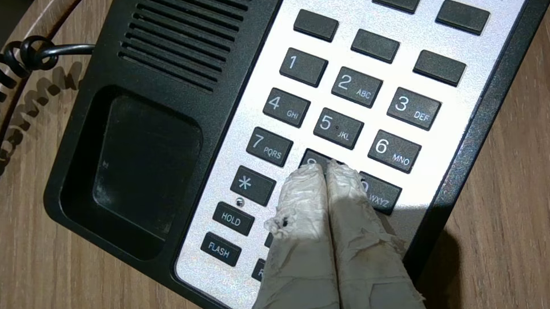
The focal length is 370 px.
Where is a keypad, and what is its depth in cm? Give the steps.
Position in the image: (356, 87)
Edges: (336, 79), (376, 94)
Apparent span = √((376 − 336)² + (94 − 79)²) = 43 px
Actual span ≈ 1.4 cm
Distance from the camera = focal length × actual span ÷ apparent span = 370 × 1.4 ÷ 43 = 12.0 cm
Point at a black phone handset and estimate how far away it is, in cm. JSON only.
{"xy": [25, 59], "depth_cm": 17.7}
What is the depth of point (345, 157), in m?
0.119
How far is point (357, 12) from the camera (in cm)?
11.7
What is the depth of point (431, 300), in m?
0.150
